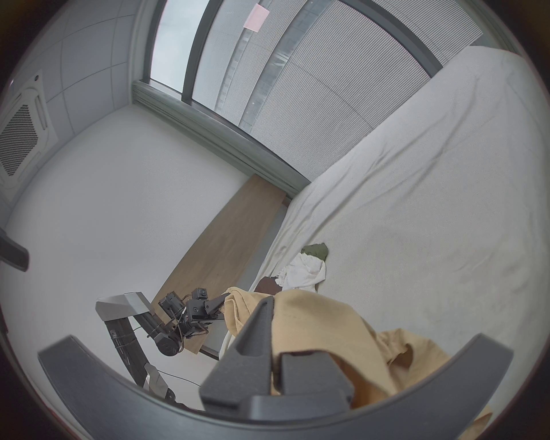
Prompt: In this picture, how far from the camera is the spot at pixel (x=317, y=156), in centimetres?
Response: Around 120.4 centimetres.

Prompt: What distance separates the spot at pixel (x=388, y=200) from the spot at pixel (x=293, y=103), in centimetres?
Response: Around 105.2 centimetres.

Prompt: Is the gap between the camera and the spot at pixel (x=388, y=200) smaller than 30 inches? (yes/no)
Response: Yes

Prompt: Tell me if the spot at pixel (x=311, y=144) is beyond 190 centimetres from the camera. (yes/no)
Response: No

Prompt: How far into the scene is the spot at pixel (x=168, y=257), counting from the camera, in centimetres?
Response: Roughly 85.6 centimetres.

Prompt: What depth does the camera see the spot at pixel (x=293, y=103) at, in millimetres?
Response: It's 970 millimetres away.

